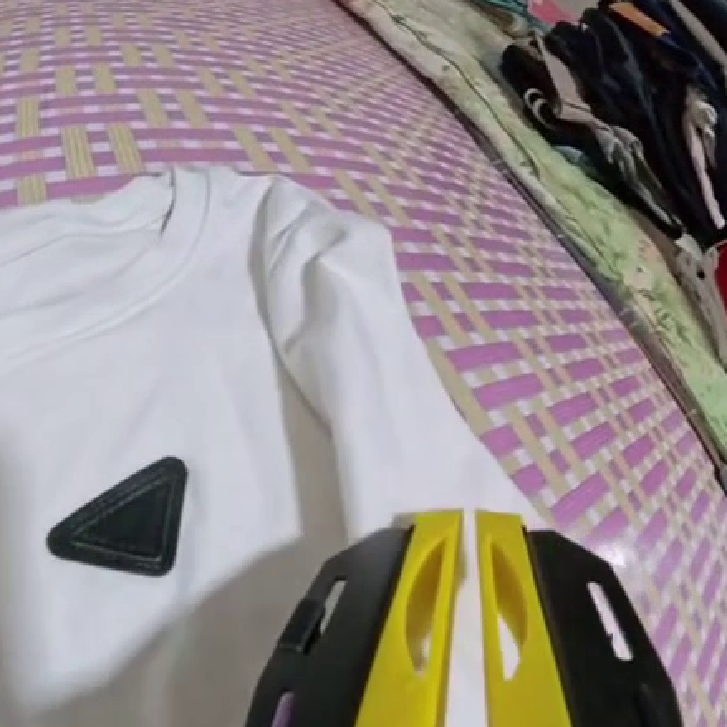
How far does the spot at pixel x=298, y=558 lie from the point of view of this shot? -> It's about 6.1 inches away.
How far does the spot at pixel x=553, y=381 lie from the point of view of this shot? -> It's about 12.2 inches away.
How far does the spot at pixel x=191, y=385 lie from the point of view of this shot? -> It's about 7.0 inches away.
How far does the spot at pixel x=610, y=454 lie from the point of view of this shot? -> It's about 11.6 inches away.
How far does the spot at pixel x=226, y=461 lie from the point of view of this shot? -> It's about 6.5 inches away.
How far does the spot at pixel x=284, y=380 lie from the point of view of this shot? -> It's about 7.8 inches away.
